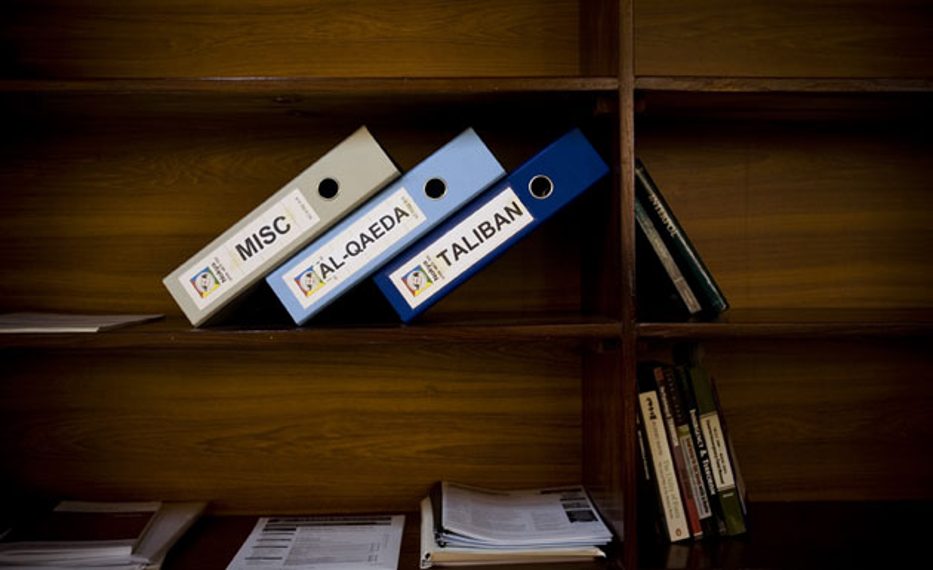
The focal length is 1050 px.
I'm checking: the printed document seen at (519, 517) further than 2.1 m from the camera? (yes/no) Answer: No.
Give me the range from the camera to the blue binder cover seen at (384, 227). Report lengths in meters. Answer: Approx. 1.27 m.
At what distance from the camera does the book spine seen at (677, 450) appear? Report lengths in meters. Answer: Approx. 1.34 m.
Tell me the distance from the viewpoint to the white label on binder seen at (461, 247). Report lengths in meters. Answer: Approx. 1.28 m.
Compared with the hardcover book seen at (679, 243), is the spot at (915, 376) closer to the camera? (yes/no) Answer: No.
i need the depth for the spot at (794, 360)
Report lengths in meters. Answer: Approx. 1.52 m.
Which is farther from the spot the photo was taken from, the spot at (662, 86) or the spot at (456, 376)? Answer: The spot at (456, 376).
